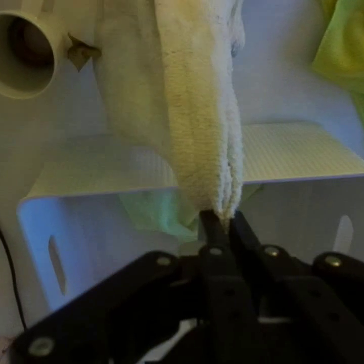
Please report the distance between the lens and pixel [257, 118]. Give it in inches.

20.0 in.

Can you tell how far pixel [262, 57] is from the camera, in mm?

468 mm.

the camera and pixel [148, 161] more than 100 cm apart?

Nope.

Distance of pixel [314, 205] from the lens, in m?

0.546 m.

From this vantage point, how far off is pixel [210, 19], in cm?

15.4 cm.

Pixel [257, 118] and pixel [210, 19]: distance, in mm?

365 mm.

